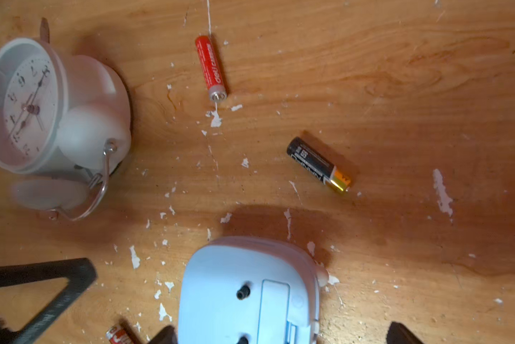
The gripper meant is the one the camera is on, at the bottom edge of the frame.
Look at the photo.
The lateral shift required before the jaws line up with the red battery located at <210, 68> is 6.0 centimeters to the left.
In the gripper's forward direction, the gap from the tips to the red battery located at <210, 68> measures 14.8 centimeters.
